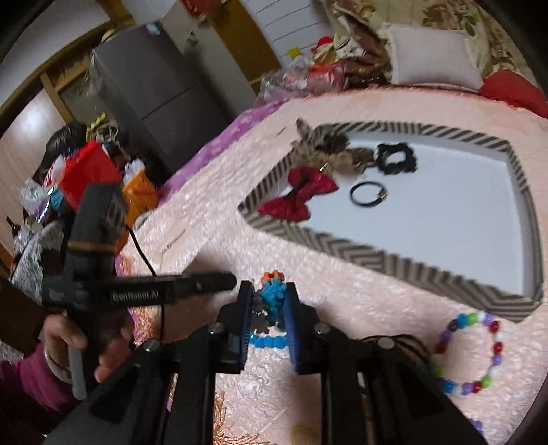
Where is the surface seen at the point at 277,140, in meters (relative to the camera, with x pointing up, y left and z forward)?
(0.222, -0.031, 0.464)

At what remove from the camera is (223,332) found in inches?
3.04

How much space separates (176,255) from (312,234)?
0.244 meters

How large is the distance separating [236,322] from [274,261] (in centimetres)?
13.8

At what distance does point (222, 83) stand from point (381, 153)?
5.565 ft

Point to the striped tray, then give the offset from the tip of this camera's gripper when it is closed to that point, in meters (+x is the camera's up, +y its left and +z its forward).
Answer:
[393, 259], offset (0.018, -0.089, -0.003)

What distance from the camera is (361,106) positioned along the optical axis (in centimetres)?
40.9

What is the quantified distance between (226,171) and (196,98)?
44.81 inches

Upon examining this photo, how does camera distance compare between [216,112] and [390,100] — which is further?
[216,112]

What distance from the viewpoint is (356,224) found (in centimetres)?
20.2

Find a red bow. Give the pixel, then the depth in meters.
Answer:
(301, 198), 0.256 meters

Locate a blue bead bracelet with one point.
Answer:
(272,297)

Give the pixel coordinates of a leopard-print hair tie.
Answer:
(328, 150)

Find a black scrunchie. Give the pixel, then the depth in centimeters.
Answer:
[395, 159], 23.0 centimeters

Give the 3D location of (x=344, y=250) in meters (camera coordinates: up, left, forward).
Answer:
(-0.014, -0.066, 0.165)

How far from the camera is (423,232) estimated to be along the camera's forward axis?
154 mm

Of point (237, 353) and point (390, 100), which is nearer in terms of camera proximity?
point (237, 353)

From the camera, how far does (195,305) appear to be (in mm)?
231

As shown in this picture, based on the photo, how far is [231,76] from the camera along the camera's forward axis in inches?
50.03

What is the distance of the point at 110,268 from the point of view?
15.2cm

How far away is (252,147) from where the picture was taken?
0.508 metres

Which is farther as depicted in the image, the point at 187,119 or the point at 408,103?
the point at 187,119

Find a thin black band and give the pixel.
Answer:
(368, 194)
